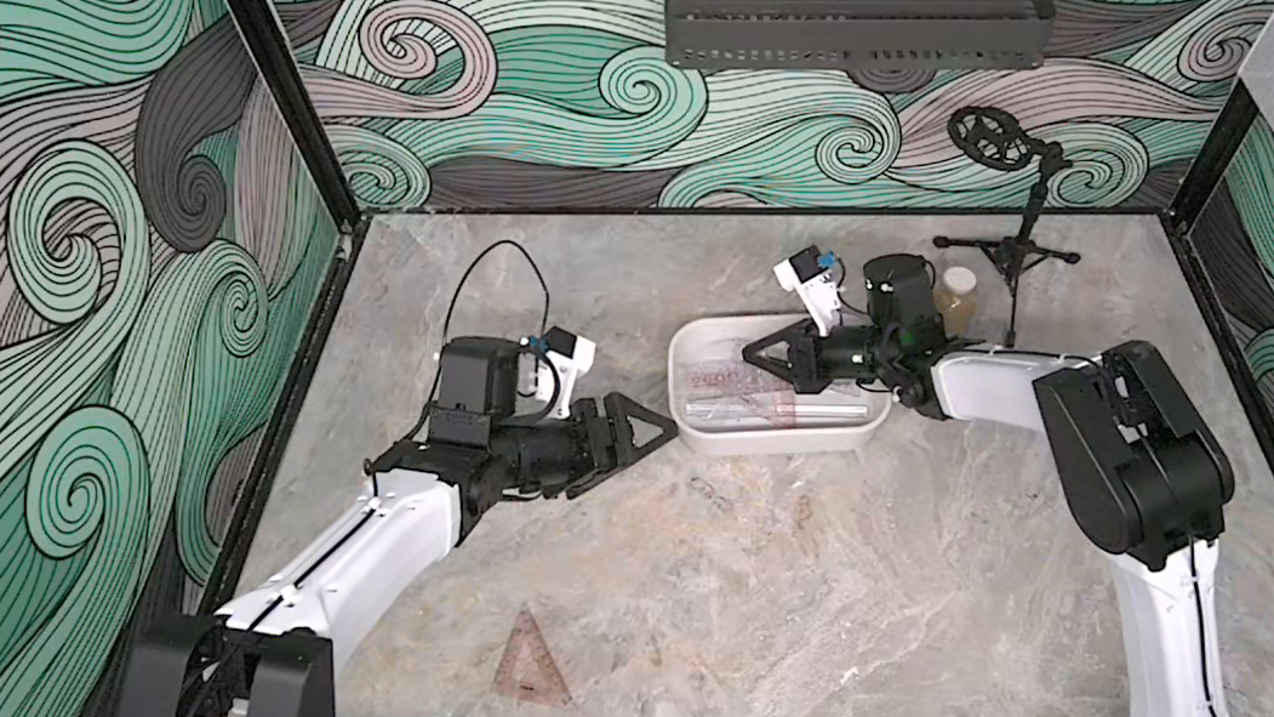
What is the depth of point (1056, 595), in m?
0.889
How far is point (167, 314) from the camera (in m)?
0.883
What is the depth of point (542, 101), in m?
1.158
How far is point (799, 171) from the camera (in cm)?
122.5
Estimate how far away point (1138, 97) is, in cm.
114.4
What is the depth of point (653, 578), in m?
0.903
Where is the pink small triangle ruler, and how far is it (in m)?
(529, 666), 0.846 m
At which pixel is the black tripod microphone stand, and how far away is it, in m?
(999, 140), 0.980 m
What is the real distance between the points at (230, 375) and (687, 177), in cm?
61.5
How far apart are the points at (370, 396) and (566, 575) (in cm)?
33.9
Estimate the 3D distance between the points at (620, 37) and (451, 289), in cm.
39.0
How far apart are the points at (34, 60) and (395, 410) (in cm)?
48.9
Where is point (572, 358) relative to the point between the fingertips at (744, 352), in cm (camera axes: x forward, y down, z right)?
-17.1, -0.8, -16.4
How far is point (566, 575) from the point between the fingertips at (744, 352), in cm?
30.1
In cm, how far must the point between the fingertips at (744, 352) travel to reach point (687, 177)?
34.3
